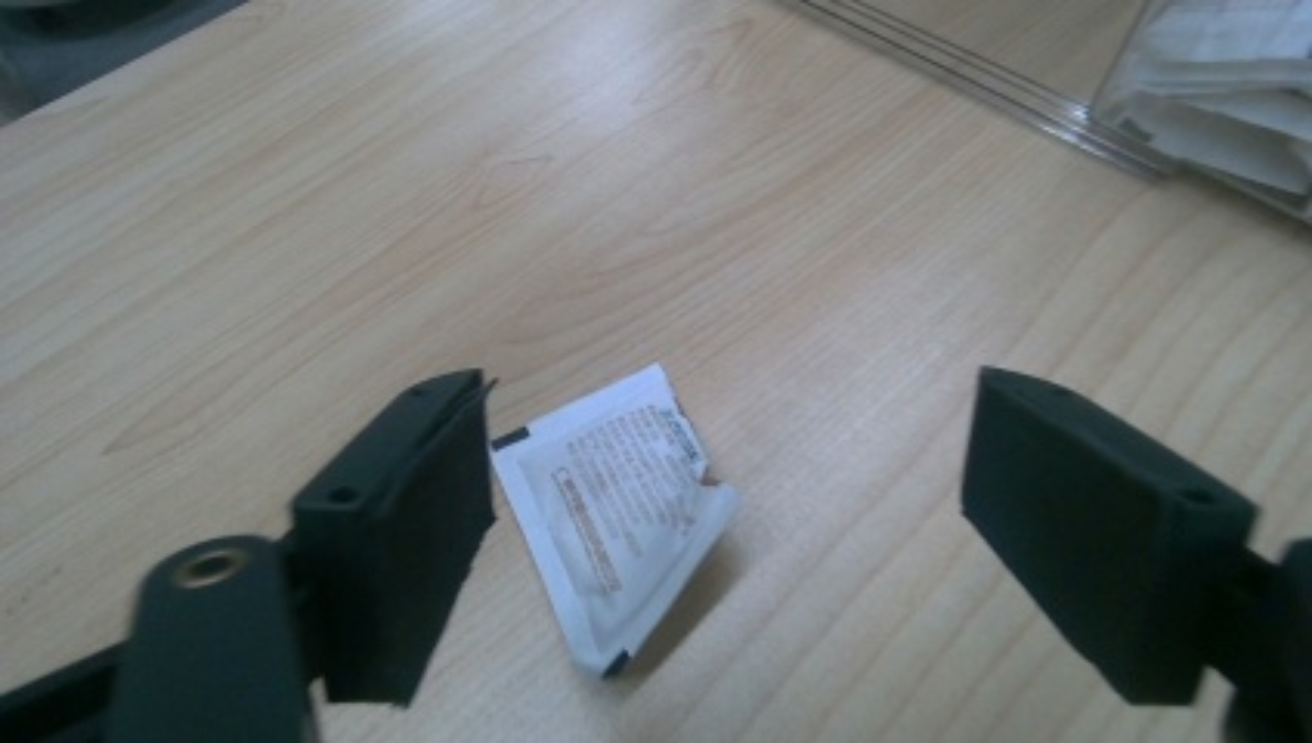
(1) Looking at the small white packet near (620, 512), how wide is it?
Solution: 44 mm
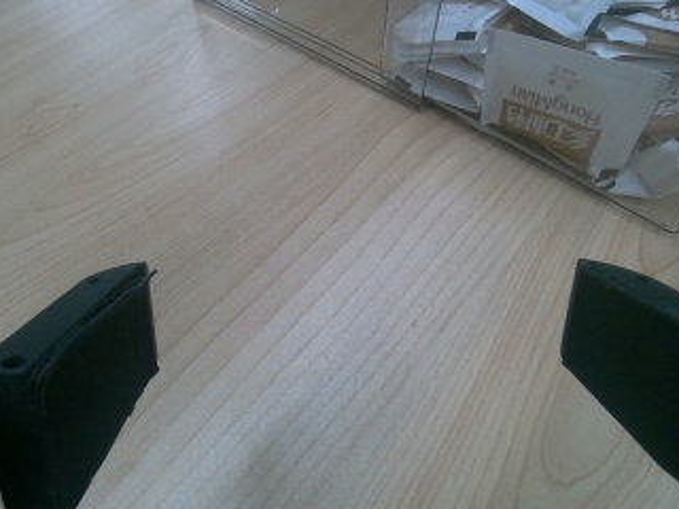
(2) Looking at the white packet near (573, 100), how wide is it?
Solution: 44 mm
